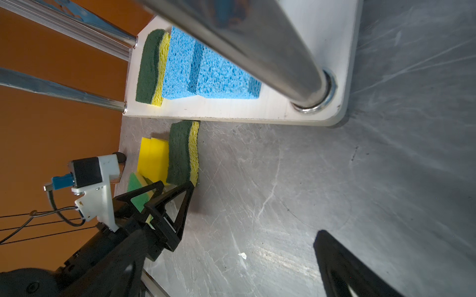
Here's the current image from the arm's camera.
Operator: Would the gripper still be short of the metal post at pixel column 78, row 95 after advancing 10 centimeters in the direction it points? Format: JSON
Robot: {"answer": true}
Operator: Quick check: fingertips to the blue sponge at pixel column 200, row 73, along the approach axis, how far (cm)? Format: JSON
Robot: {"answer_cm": 13.4}
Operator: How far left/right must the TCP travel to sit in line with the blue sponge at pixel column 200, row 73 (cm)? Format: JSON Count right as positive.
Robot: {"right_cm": -3.2}
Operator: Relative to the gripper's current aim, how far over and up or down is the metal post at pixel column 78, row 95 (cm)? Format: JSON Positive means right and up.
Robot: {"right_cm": -32.5, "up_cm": 1.4}
